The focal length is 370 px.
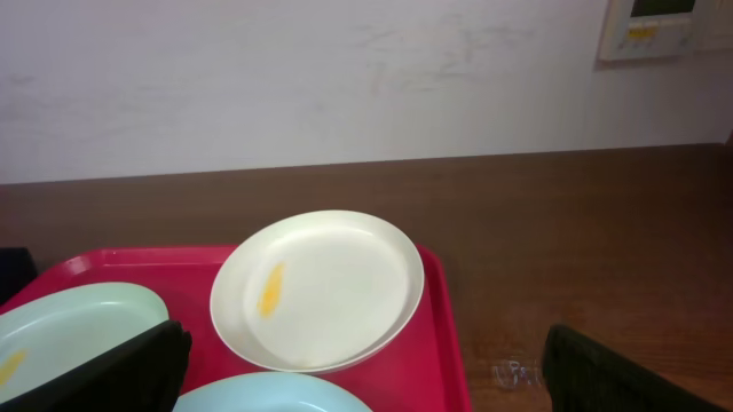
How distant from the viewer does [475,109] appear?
23.10 inches

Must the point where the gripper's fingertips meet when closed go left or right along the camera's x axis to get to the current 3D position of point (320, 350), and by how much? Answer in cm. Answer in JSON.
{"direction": "left", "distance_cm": 3.3}

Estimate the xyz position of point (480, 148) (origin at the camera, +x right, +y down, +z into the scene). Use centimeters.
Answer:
(19.5, -9.4, 61.9)

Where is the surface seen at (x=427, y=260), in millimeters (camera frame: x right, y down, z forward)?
(62, 54, 357)

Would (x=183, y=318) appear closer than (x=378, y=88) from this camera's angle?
Yes

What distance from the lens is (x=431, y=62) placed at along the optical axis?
0.552m

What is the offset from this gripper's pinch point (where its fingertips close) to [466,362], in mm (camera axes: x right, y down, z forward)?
(78, 83, 182)

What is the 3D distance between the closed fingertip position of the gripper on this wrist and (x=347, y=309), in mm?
231

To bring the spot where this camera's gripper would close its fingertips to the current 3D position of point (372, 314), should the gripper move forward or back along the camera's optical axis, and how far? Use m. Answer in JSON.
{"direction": "forward", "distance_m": 0.217}

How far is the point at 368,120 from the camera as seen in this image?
599mm

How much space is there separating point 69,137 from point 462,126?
2.157ft

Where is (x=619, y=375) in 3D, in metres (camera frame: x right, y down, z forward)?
(0.047, 0.032, 0.068)

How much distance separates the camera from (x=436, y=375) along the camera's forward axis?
10.37 inches

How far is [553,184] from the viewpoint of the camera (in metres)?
0.512

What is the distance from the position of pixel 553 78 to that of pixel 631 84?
0.121 m

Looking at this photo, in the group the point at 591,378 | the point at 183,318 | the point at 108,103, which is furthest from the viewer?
the point at 108,103

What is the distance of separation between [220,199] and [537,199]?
1.439ft

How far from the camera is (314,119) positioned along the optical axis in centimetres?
60.0

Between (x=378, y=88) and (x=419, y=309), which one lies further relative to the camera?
(x=378, y=88)

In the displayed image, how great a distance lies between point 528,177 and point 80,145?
0.731 meters

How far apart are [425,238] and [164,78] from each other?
46.8 centimetres

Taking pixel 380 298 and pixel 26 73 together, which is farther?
pixel 26 73

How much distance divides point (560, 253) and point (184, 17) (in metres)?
0.577

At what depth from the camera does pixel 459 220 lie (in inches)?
17.74

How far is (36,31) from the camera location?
539mm

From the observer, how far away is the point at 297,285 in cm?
34.9

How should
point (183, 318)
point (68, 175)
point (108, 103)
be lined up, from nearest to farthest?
1. point (183, 318)
2. point (108, 103)
3. point (68, 175)
